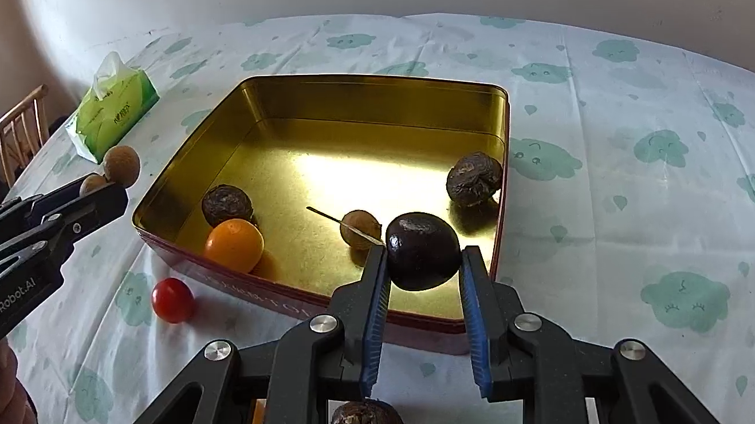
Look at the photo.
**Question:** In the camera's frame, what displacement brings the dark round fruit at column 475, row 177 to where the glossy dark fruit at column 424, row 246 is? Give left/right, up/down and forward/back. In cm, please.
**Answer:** left: 3.1 cm / down: 1.9 cm / back: 10.2 cm

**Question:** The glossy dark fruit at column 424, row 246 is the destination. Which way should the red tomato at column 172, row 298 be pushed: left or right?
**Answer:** right

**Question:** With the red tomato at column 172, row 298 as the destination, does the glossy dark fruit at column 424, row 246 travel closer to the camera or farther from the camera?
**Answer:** farther

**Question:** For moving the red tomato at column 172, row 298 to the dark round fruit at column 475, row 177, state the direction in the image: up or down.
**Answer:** up

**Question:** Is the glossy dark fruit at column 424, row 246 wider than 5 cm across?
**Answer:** no

